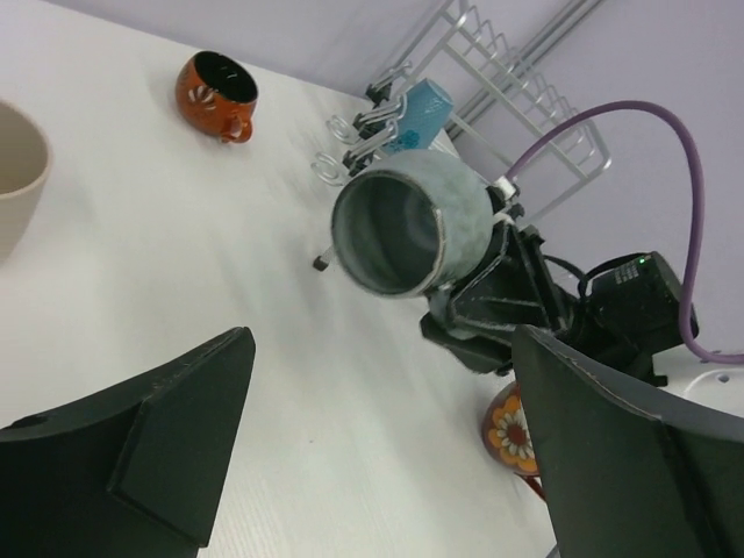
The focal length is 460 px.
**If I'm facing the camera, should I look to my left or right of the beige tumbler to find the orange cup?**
left

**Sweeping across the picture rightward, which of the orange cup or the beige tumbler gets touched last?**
the orange cup

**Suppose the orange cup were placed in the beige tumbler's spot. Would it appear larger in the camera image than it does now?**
yes

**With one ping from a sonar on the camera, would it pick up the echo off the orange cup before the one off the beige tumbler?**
no

